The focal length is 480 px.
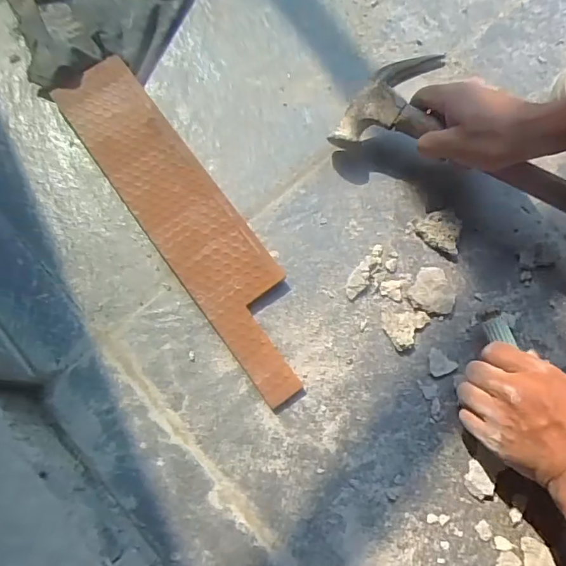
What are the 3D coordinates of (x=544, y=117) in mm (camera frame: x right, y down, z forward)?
(209, -132, 381)

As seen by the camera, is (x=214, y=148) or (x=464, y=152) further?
(x=214, y=148)

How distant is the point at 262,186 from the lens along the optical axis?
50.2cm

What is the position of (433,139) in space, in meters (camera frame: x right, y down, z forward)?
(0.138, -0.132, 0.438)

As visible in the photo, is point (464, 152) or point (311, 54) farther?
point (311, 54)

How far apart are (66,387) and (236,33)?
0.432 m

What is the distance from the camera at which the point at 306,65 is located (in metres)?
0.545

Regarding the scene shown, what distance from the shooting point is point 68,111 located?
1.659 ft

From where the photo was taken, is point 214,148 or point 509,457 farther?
point 214,148

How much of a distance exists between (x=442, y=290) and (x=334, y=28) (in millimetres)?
335

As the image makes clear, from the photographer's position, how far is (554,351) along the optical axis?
1.487ft

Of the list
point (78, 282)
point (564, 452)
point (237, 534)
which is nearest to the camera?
point (564, 452)

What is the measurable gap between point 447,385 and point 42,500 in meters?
0.335

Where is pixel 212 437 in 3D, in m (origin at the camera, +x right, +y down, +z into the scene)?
(-0.063, 0.137, 0.423)

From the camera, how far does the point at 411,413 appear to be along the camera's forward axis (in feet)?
1.416

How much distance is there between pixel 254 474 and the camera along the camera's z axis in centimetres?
41.4

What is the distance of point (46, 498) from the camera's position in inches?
11.77

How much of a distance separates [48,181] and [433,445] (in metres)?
0.461

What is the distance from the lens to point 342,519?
40.3cm

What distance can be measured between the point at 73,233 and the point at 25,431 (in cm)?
19.9

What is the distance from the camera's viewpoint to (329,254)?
47.7 centimetres

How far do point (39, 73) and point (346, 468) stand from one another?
0.511 m

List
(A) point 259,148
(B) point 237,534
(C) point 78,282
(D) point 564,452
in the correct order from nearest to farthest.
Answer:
1. (D) point 564,452
2. (B) point 237,534
3. (C) point 78,282
4. (A) point 259,148
